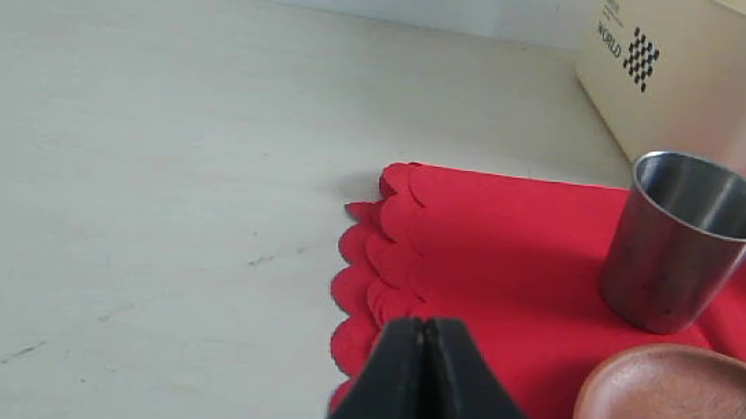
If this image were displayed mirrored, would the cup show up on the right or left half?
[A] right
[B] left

[B] left

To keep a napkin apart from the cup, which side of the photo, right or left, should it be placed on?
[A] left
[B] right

[A] left

